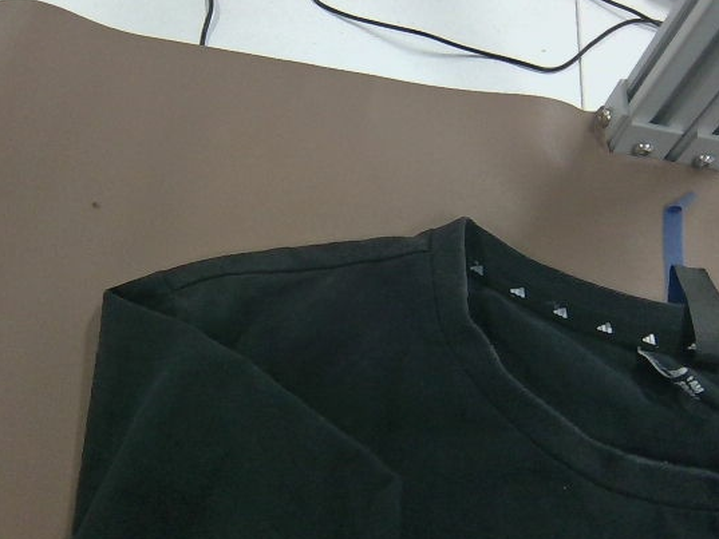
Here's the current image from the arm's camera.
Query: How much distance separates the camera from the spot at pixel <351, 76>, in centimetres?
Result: Approximately 34.9 centimetres.
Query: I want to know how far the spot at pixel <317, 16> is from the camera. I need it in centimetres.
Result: Approximately 52.9 centimetres.
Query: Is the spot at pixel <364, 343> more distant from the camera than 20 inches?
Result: No.
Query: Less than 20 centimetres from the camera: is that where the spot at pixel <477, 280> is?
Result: No.
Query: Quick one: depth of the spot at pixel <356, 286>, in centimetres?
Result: Approximately 27.7 centimetres.
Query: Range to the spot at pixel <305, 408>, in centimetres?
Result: Approximately 23.5 centimetres.
